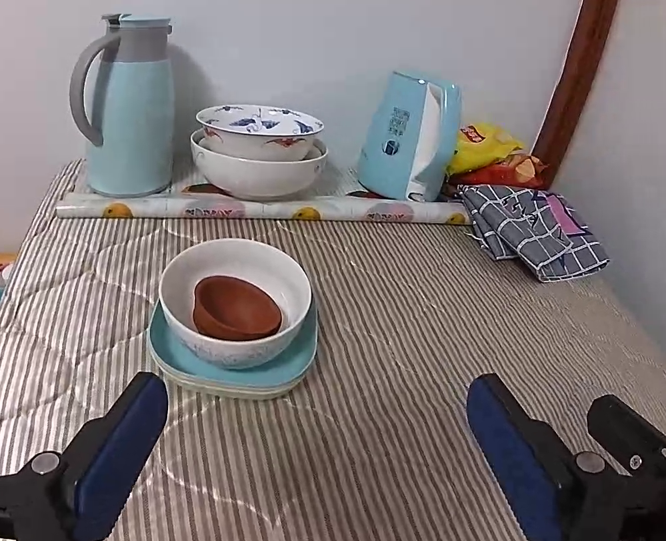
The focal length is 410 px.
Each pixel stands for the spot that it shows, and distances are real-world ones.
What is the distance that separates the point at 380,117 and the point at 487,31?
31.0 centimetres

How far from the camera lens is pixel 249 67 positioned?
0.570 meters

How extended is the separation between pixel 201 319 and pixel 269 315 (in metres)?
0.059

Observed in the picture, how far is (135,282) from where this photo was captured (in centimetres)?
39.0

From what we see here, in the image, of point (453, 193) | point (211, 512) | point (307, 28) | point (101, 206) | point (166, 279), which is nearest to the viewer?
point (211, 512)

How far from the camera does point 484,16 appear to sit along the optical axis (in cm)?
62.2

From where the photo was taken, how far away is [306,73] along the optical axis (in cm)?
60.7

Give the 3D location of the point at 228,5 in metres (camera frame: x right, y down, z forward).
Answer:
(-0.150, -0.389, 0.495)

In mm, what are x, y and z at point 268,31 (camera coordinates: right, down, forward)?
(-96, -364, 543)

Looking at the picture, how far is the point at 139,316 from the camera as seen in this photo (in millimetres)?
360

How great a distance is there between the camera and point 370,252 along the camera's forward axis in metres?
0.527

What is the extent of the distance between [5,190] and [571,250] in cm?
98.8

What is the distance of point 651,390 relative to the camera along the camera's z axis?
43.5cm

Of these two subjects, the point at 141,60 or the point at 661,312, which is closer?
the point at 141,60

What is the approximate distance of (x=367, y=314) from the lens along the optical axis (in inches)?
17.21

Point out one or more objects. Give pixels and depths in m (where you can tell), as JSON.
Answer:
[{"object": "light-blue thermos jug", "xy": [127, 110], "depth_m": 0.428}, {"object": "folded checked cloth", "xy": [531, 229], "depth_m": 0.615}, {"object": "blue kettle", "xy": [410, 146], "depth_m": 0.586}, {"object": "white bowl", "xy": [284, 280], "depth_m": 0.355}, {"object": "small brown bowl", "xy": [235, 316]}, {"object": "rolled printed sheet", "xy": [257, 209], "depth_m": 0.513}]

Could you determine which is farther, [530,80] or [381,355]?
[530,80]

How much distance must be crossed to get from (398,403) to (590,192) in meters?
0.716
